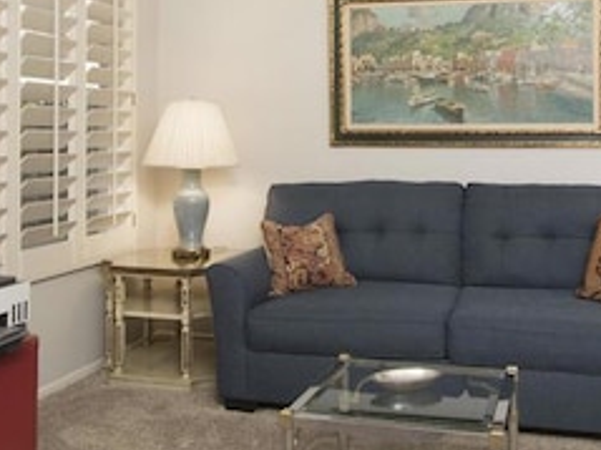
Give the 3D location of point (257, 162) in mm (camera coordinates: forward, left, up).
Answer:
(4073, 221, 355)

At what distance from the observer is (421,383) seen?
2339mm

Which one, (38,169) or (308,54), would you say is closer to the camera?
(38,169)

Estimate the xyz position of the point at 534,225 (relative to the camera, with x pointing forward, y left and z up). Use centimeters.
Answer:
(336, -108, 1)

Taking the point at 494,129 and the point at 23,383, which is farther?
the point at 494,129

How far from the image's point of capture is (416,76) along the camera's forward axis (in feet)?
12.3

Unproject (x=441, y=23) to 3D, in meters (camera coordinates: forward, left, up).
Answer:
(3.67, -0.72, 1.03)

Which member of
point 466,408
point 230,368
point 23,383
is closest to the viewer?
point 466,408

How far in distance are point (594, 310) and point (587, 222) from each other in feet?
1.73

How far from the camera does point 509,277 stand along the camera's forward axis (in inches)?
132

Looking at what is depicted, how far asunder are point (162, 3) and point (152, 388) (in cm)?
208

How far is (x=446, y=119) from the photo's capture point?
372 cm

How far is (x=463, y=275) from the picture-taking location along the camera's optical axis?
3.46 meters

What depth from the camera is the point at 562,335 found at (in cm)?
280

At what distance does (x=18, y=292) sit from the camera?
2.54 metres

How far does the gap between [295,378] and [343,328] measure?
0.29 m

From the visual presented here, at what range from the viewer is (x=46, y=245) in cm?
336

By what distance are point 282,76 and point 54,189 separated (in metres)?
1.33

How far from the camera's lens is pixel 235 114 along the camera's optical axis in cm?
411

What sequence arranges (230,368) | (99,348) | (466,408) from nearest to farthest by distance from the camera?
(466,408) → (230,368) → (99,348)

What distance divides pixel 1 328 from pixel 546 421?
6.40 ft

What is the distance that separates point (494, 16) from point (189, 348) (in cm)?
216
